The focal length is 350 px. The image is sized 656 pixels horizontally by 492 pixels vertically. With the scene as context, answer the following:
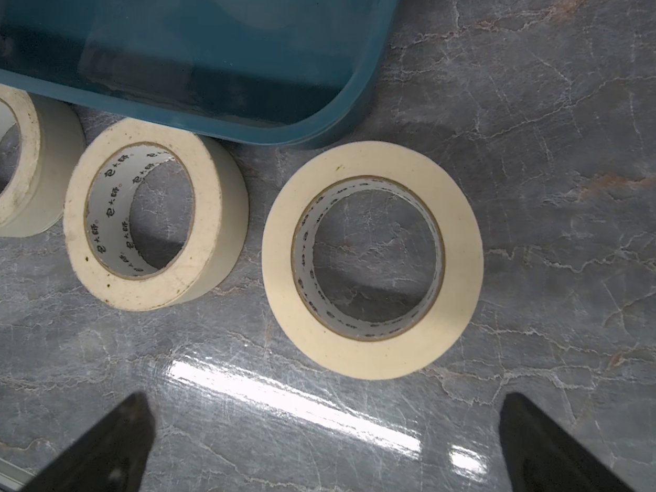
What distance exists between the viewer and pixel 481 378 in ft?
0.68

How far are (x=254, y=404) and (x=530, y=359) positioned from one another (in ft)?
0.55

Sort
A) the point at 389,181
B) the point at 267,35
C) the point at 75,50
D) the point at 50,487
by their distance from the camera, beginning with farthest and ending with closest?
the point at 75,50, the point at 267,35, the point at 389,181, the point at 50,487

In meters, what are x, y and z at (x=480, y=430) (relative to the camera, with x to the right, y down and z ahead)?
(0.084, 0.094, 0.207)

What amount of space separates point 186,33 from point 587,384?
325 millimetres

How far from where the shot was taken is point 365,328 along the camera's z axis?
205mm

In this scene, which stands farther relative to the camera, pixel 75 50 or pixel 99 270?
pixel 75 50

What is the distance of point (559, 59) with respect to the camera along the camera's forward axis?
19.7 centimetres

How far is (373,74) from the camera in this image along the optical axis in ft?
0.50

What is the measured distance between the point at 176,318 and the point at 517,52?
0.27 m

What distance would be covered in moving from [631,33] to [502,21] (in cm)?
6.7

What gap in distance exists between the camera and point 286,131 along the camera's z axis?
0.512ft

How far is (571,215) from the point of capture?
0.645 ft

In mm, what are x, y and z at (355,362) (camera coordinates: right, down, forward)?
(14, 54, 186)

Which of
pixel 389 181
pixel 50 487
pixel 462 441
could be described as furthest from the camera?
pixel 462 441

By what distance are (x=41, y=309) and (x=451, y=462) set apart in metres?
0.31

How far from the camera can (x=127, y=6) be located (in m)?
0.26

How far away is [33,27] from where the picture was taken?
278 mm

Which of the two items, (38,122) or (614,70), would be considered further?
(38,122)

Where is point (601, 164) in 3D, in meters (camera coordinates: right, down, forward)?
(0.149, -0.042, 0.193)

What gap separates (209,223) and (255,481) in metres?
0.15

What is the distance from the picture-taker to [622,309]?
19.2 cm

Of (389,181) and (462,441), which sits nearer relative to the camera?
(389,181)
